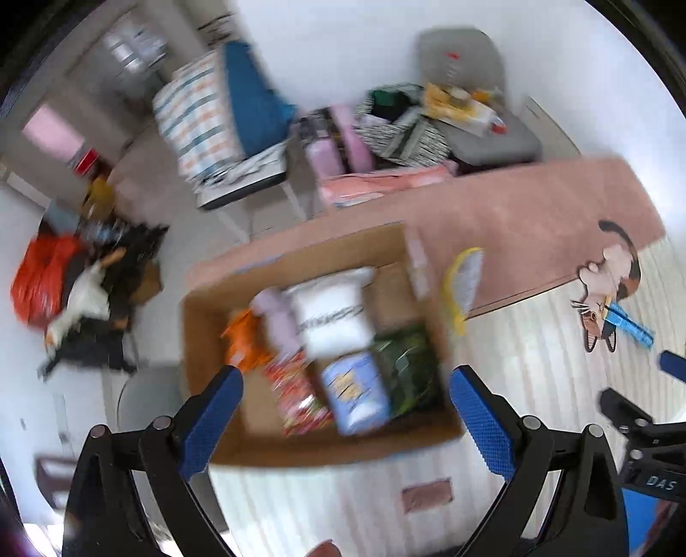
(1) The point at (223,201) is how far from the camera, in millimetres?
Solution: Its depth is about 961 millimetres.
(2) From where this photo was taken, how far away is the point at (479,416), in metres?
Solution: Maybe 0.080 metres.
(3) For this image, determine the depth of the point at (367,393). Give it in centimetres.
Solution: Estimated at 31.7 centimetres.
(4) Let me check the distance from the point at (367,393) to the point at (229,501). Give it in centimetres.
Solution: Approximately 36.5 centimetres.
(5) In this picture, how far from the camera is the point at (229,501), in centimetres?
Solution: It's about 34.2 centimetres away.
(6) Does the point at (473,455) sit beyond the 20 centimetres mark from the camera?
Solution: yes
